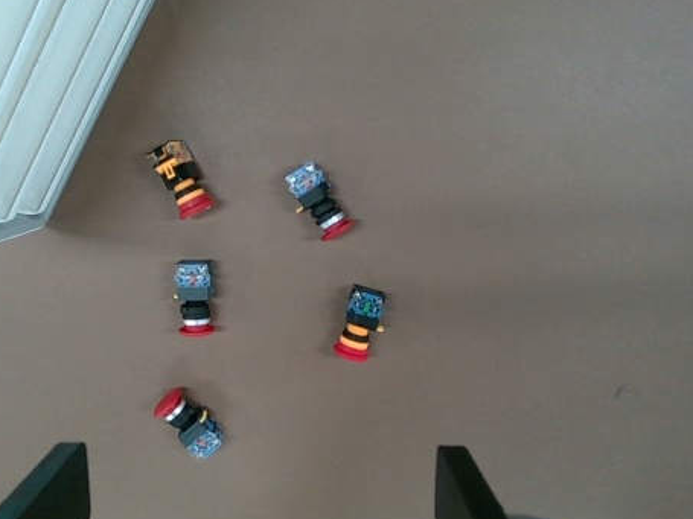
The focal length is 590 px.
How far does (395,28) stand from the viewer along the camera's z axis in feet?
1.94

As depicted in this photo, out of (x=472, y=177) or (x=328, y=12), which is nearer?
(x=328, y=12)

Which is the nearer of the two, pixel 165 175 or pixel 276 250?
pixel 165 175

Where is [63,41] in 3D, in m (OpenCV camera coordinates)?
(-0.229, -0.176, 0.456)

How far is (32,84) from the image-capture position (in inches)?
17.05

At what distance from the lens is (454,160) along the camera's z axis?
0.62m

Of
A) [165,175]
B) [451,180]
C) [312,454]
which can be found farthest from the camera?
[312,454]

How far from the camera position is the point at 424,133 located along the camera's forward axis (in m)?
0.61

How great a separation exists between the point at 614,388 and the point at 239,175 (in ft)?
1.56

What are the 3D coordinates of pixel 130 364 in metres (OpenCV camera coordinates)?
(-0.241, 0.117, 0.640)

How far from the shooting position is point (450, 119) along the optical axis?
24.06 inches

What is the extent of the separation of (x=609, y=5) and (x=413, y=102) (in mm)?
213

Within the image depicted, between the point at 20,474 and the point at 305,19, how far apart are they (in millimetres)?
600

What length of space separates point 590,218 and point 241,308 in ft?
1.25

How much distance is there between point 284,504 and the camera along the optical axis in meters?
0.68

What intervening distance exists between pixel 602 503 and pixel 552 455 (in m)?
0.09

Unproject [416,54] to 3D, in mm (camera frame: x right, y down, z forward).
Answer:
(69, -206, 596)

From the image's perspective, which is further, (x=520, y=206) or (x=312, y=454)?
(x=312, y=454)

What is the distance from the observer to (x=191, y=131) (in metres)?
0.60

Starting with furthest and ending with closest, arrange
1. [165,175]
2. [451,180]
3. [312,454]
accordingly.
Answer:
[312,454] → [451,180] → [165,175]

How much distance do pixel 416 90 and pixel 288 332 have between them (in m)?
0.29

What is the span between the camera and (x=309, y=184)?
59.0cm

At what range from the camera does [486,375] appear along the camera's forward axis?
668 mm
